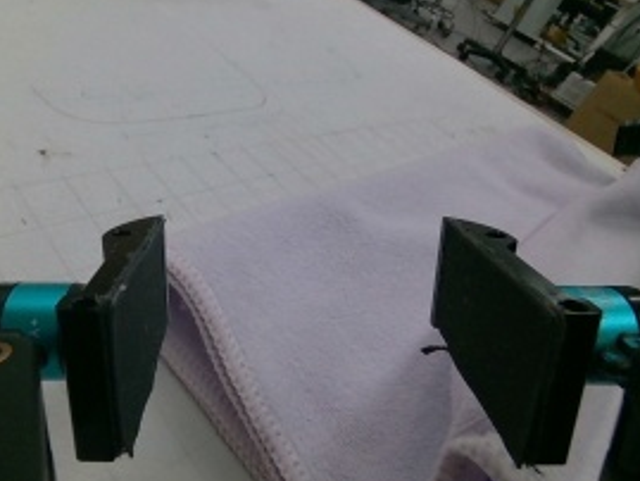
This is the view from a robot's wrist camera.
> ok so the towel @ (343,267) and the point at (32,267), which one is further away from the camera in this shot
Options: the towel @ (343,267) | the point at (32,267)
the towel @ (343,267)
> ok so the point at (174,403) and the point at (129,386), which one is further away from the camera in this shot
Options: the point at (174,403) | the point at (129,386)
the point at (174,403)
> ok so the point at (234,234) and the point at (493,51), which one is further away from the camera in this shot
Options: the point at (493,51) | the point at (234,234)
the point at (493,51)
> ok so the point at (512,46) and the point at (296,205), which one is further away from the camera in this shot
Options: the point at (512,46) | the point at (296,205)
the point at (512,46)
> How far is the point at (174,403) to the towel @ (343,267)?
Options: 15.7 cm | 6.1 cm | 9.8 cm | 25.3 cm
9.8 cm
